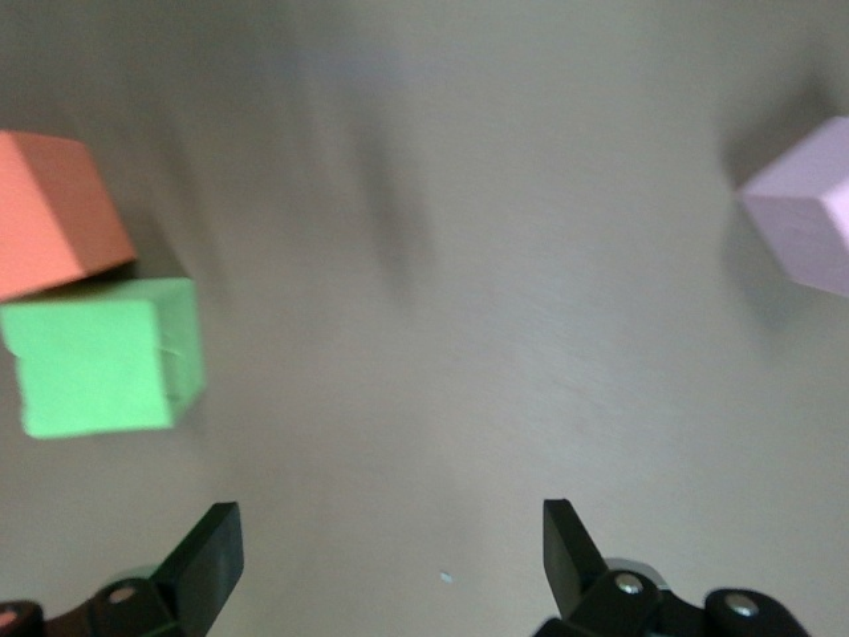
Centring the orange block at pixel 60,211 horizontally in the photo means moving it to the right.
Side of the green block at pixel 108,358 the gripper is on (as seen in the image): right
In image terms, the vertical direction the orange block at pixel 60,211 must move to reach the green block at pixel 108,358 is down.
